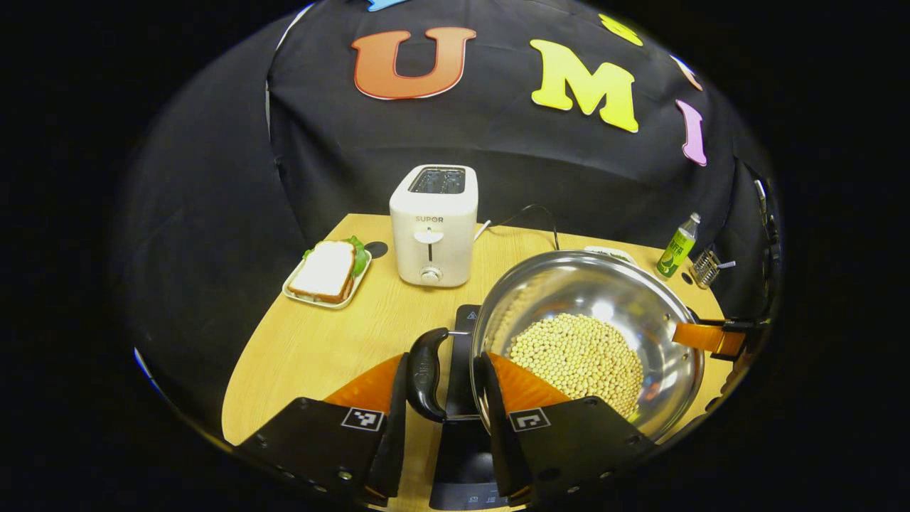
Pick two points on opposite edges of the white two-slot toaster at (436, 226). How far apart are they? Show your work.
Actual size ≈ 11.0 cm
Edges: (392, 226), (475, 226)
Size in the image = 475 − 392 = 83 px
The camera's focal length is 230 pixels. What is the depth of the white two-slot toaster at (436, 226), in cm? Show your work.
Distance = focal length × actual size ÷ size in the image = 230 × 11.0 ÷ 83 = 30.5 cm
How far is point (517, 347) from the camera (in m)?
0.19
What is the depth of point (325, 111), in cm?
37.8
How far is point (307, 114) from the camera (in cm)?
36.9
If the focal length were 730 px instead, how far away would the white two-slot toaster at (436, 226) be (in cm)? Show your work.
Distance = focal length × actual size ÷ size in the image = 730 × 11.0 ÷ 83 = 96.7 cm
